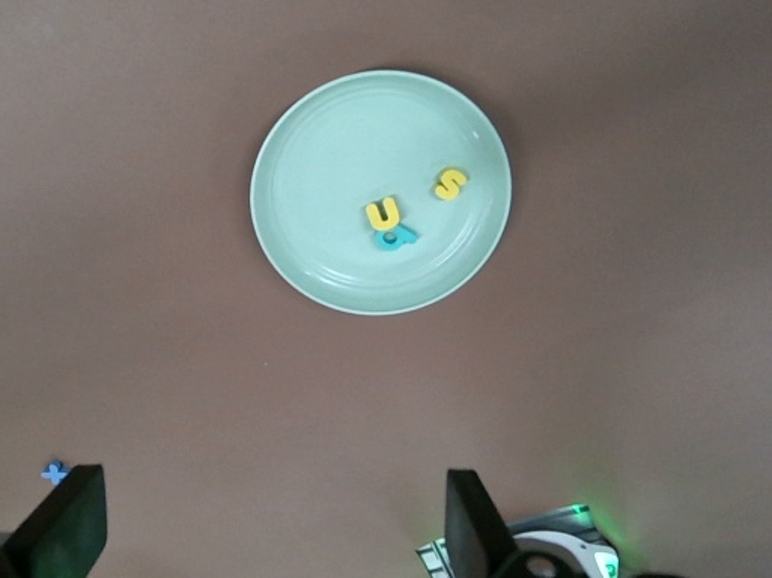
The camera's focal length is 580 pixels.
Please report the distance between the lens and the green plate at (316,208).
about 46.8 cm
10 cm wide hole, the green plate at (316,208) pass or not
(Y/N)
N
